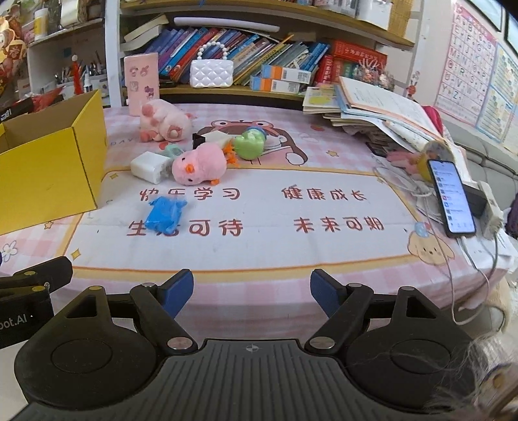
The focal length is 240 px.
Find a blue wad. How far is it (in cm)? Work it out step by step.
Position in the image: (165, 214)
Edge pixels: (151, 209), (180, 220)
Span in the image = sqrt((180 - 151)**2 + (220 - 209)**2) = 31 px
Actual span ~ 3.5 cm
Depth = focal length * actual span / span in the image = 240 * 3.5 / 31 = 27.1 cm
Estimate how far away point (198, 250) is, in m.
0.25
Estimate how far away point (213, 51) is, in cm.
59.8
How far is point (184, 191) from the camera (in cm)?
32.4
